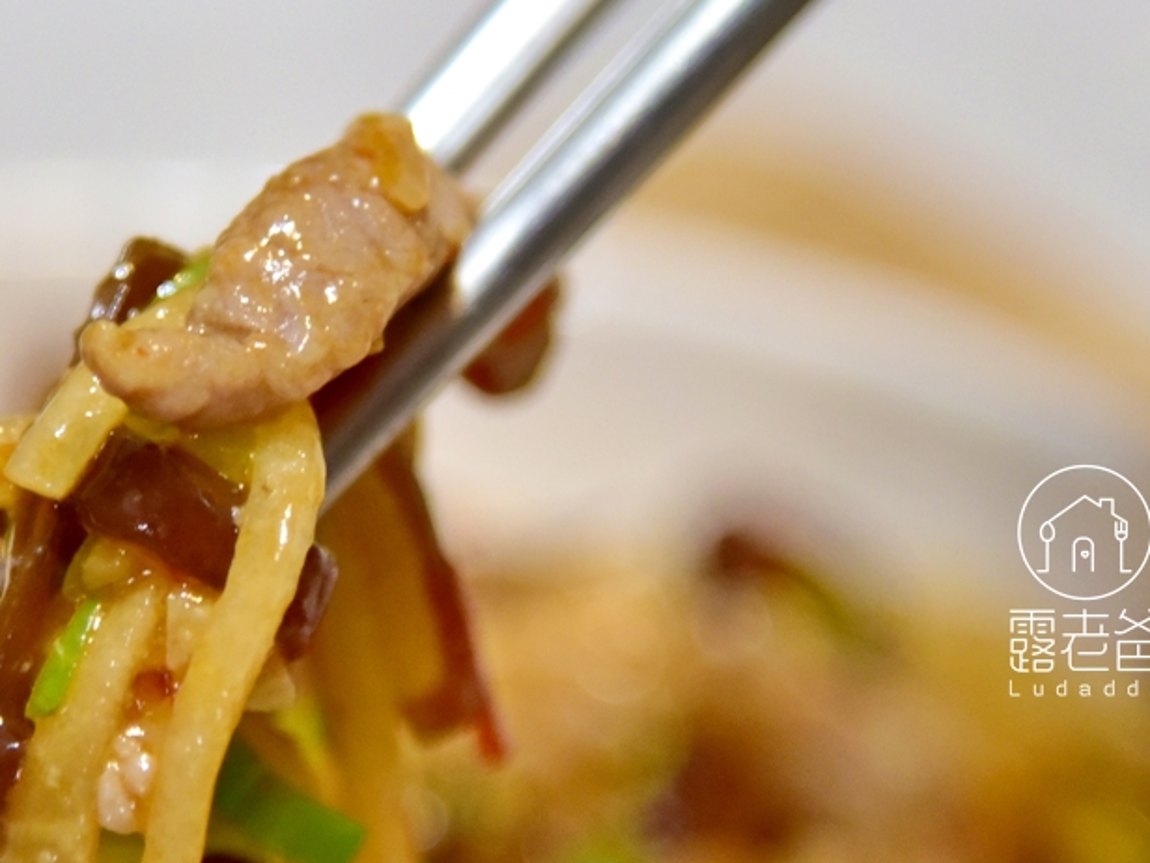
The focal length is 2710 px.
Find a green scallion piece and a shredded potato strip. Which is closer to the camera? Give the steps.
Green scallion piece: pixel (280, 819), depth ≈ 17.6 cm
Shredded potato strip: pixel (208, 742), depth ≈ 15.5 cm
Comparison: 15.5 < 17.6
Answer: shredded potato strip
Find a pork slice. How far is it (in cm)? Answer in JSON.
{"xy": [292, 282], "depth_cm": 15.6}
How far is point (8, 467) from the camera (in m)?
0.16
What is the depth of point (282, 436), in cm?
15.7
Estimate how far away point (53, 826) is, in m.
0.16
